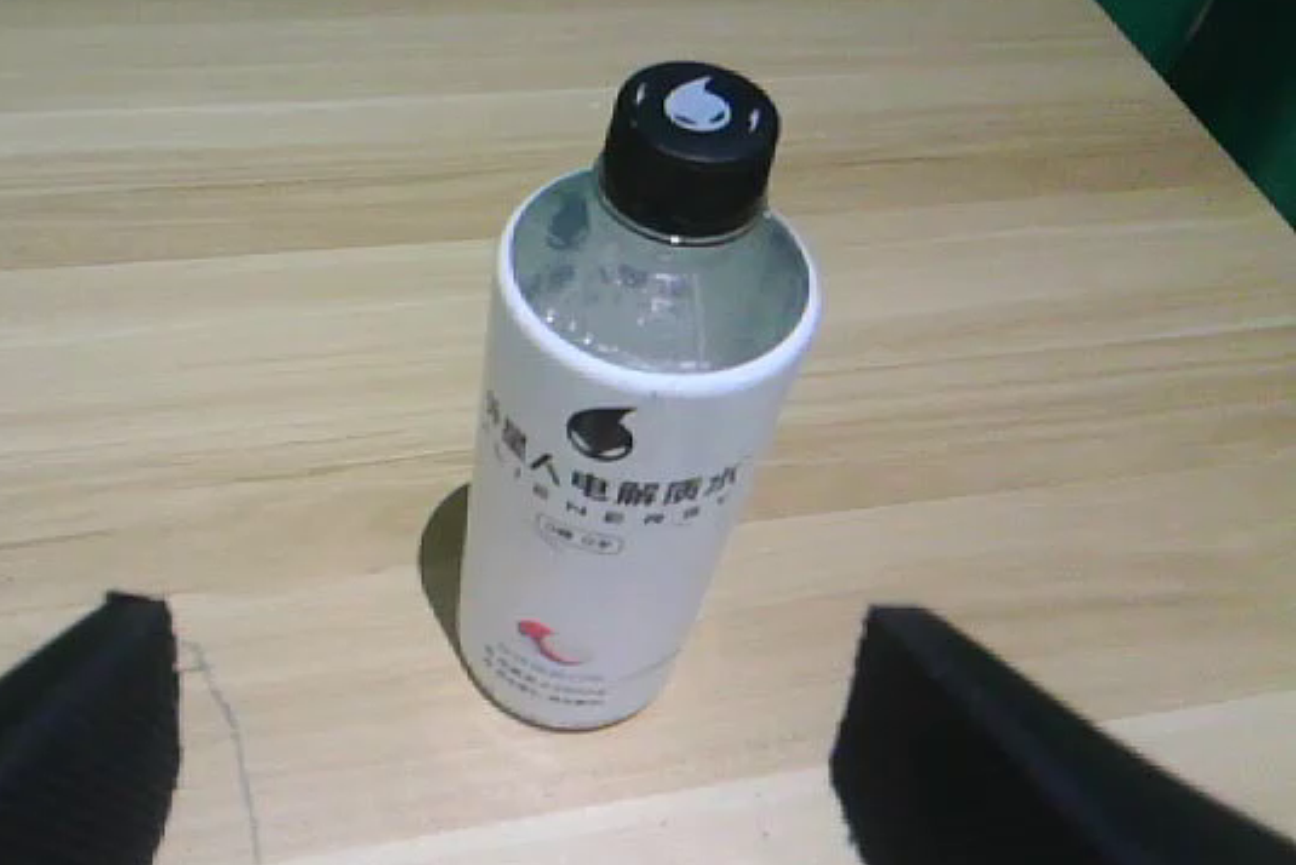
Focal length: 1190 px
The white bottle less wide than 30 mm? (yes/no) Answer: No.
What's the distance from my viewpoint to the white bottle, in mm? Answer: Approx. 242 mm.
